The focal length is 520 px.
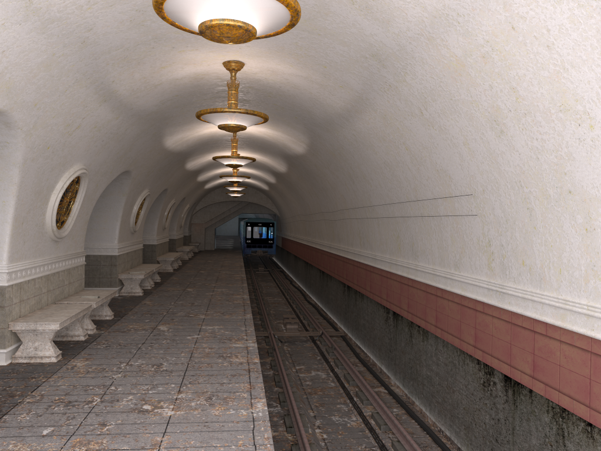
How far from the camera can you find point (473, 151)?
5375mm

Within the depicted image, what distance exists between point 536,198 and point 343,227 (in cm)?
879

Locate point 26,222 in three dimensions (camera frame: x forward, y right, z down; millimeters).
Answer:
(6825, -3598, -42)

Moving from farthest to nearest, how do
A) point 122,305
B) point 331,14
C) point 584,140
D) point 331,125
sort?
point 122,305, point 331,125, point 331,14, point 584,140

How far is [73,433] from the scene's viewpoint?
440 cm

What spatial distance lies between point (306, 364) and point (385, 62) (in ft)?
23.4

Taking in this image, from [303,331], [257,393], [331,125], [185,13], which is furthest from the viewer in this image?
[303,331]

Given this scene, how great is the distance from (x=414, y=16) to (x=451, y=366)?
15.0 feet

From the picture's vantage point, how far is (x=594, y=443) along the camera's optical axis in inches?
164

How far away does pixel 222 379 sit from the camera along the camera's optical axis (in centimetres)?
601

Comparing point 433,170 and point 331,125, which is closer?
point 433,170

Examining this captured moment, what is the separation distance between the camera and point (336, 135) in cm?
928

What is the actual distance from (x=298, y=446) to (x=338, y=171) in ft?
20.6

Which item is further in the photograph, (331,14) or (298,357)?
(298,357)

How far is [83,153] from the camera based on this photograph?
7834 mm

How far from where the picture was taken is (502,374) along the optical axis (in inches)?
222

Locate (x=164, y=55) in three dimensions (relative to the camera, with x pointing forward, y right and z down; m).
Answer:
(6.44, -1.69, -2.10)

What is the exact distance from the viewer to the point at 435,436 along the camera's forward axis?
22.5 feet

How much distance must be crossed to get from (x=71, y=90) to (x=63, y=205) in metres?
2.60

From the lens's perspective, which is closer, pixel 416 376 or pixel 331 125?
pixel 416 376

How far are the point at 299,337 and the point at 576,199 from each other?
10.1 meters

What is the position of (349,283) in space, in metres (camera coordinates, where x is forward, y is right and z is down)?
(12.83, 1.21, 1.43)

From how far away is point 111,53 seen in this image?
18.8 ft
